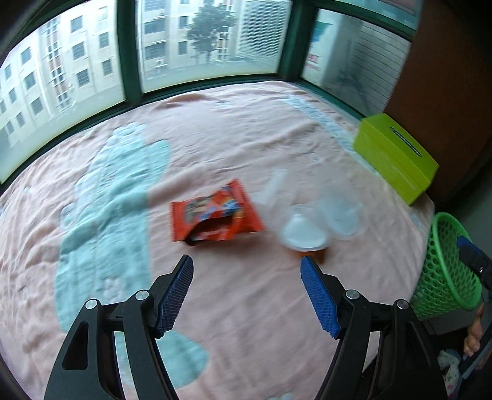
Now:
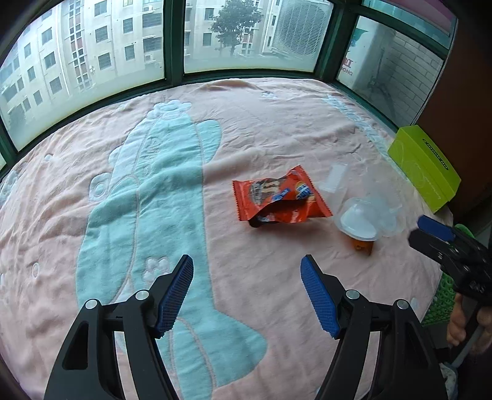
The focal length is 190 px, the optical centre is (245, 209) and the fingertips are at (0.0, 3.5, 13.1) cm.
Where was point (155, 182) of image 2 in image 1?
[108, 210]
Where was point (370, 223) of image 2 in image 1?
[319, 230]
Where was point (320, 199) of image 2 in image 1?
[252, 213]
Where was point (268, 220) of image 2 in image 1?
[200, 238]
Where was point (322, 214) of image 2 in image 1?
[252, 228]
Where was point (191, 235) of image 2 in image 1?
[137, 257]
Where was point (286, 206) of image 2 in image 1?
[216, 223]
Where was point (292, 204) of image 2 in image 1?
[222, 222]
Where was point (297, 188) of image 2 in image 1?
[222, 205]
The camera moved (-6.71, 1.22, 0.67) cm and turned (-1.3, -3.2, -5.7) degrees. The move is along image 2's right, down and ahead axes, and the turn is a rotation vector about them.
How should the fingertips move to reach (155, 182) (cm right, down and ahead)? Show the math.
Same point in image 1: (108, 210)
Lens distortion: too large to triangulate
Estimated depth ≈ 23.3 cm
Right of the camera ≈ -12.1 cm
Down from the camera ≈ -3.6 cm
Offset = (right, down, depth) - fingertips = (-12.1, -3.6, 23.3) - (0.0, 3.5, 13.1) = (-12.1, -7.1, 10.2) cm
Between the fingers? no
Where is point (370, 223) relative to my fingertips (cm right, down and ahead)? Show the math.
Same point in image 1: (319, 230)
Lens distortion: too large to triangulate
Estimated depth ≈ 22.6 cm
Right of the camera ≈ 17.7 cm
Down from the camera ≈ 2.0 cm
Offset = (right, down, depth) - fingertips = (17.7, 2.0, 22.6) - (0.0, 3.5, 13.1) = (17.7, -1.5, 9.5) cm
Between the fingers? no
